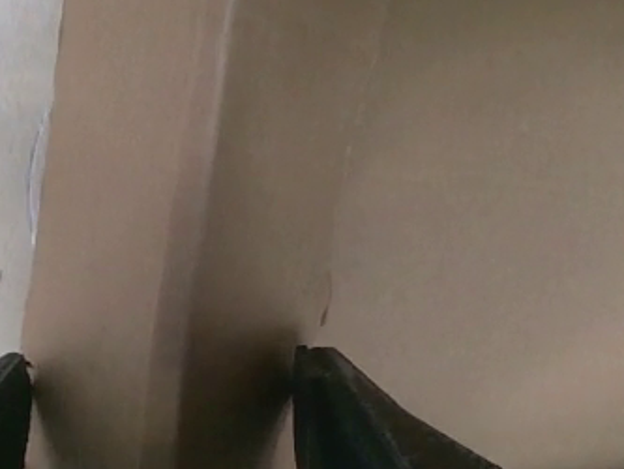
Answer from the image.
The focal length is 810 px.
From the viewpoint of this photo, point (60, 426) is 5.1 inches away.
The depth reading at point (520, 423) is 11.2 inches.
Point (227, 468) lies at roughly 5.1 inches from the camera.
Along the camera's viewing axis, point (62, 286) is 5.2 inches out.
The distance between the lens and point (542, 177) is 10.5 inches.
